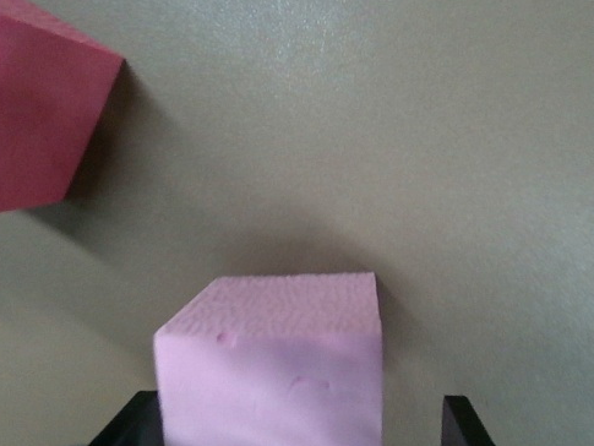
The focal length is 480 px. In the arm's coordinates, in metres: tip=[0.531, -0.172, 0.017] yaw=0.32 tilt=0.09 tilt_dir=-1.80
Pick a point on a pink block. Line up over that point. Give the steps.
Pink block: pixel (274, 412)
Going straight down, the gripper lands at: (303, 418)
Gap right in the image ~ -0.003 m
Gap up in the image ~ 0.024 m
Image right, in the arm's axes = (cos(yaw), sin(yaw)) = (cos(0.32), sin(0.32)) = (0.949, 0.315)
Image up, in the arm's axes = (-sin(yaw), cos(yaw)) = (-0.315, 0.949)
Move = gap right * image right + gap up * image up = -0.003 * (0.949, 0.315) + 0.024 * (-0.315, 0.949) = (-0.010, 0.022) m
Target = tip + move = (0.531, -0.172) + (-0.010, 0.022) = (0.521, -0.150) m
Length of the move = sqrt((-0.010)**2 + 0.022**2) = 0.024 m
Lined up before the move (within 0.02 m)? 0.024 >= 0.02, so no
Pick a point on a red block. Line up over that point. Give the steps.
Red block: pixel (6, 99)
Going straight down, the gripper lands at: (303, 418)
Gap right in the image ~ -0.074 m
Gap up in the image ~ 0.107 m
Image right, in the arm's axes = (cos(yaw), sin(yaw)) = (cos(0.32), sin(0.32)) = (0.949, 0.315)
Image up, in the arm's axes = (-sin(yaw), cos(yaw)) = (-0.315, 0.949)
Move = gap right * image right + gap up * image up = -0.074 * (0.949, 0.315) + 0.107 * (-0.315, 0.949) = (-0.104, 0.078) m
Target = tip + move = (0.531, -0.172) + (-0.104, 0.078) = (0.427, -0.094) m
Length of the move = sqrt((-0.104)**2 + 0.078**2) = 0.130 m
Lined up before the move (within 0.02 m)? 0.130 >= 0.02, so no
